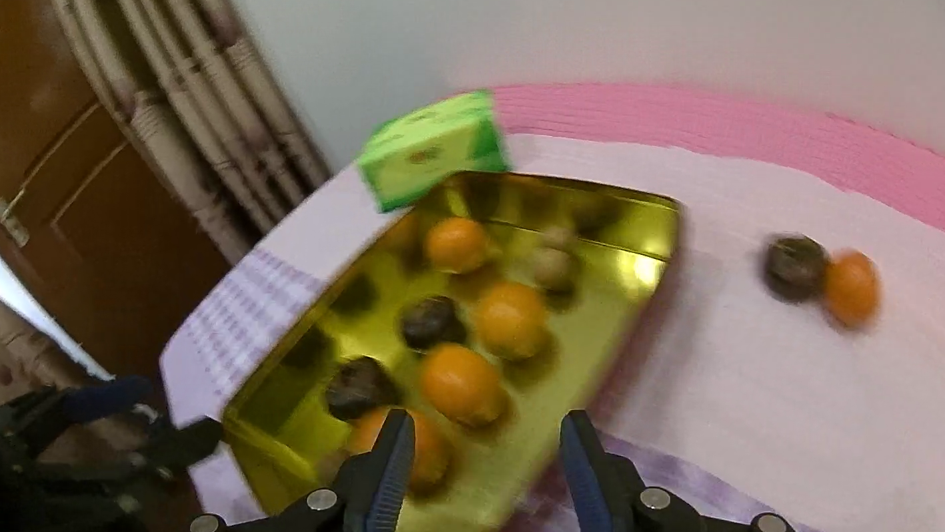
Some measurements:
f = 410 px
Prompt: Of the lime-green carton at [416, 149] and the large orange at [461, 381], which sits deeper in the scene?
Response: The lime-green carton.

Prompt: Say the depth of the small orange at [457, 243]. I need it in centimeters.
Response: Estimated at 25.7 centimeters.

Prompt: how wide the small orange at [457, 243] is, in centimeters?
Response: 4.2 centimeters or so.

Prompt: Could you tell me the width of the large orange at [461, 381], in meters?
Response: That'd be about 0.045 meters.

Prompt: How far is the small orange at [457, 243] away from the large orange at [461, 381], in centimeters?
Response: My estimate is 10.5 centimeters.

